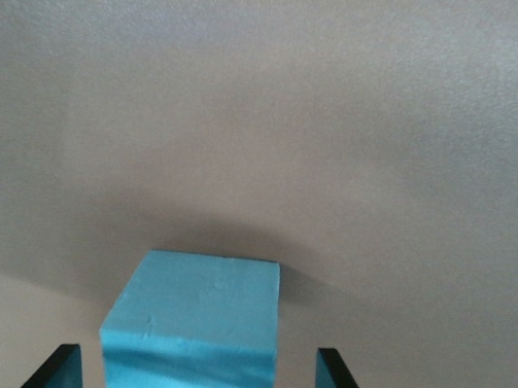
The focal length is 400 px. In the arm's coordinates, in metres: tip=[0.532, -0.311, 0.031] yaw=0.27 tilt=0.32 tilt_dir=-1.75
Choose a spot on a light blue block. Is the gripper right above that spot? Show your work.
Light blue block: pixel (187, 333)
Going straight down, the gripper lands at: (199, 368)
Error right in the image: about 0.000 m
Error up in the image: about 0.031 m
Image right, in the arm's axes = (cos(yaw), sin(yaw)) = (cos(0.27), sin(0.27)) = (0.964, 0.267)
Image up, in the arm's axes = (-sin(yaw), cos(yaw)) = (-0.267, 0.964)
Move = error right * image right + error up * image up = 0.000 * (0.964, 0.267) + 0.031 * (-0.267, 0.964) = (-0.008, 0.030) m
New position = tip + move = (0.532, -0.311) + (-0.008, 0.030) = (0.524, -0.281) m
Length of the move = sqrt((-0.008)^2 + 0.030^2) = 0.031 m
Lined up (within 0.02 m)? 0.031 >= 0.02, so no
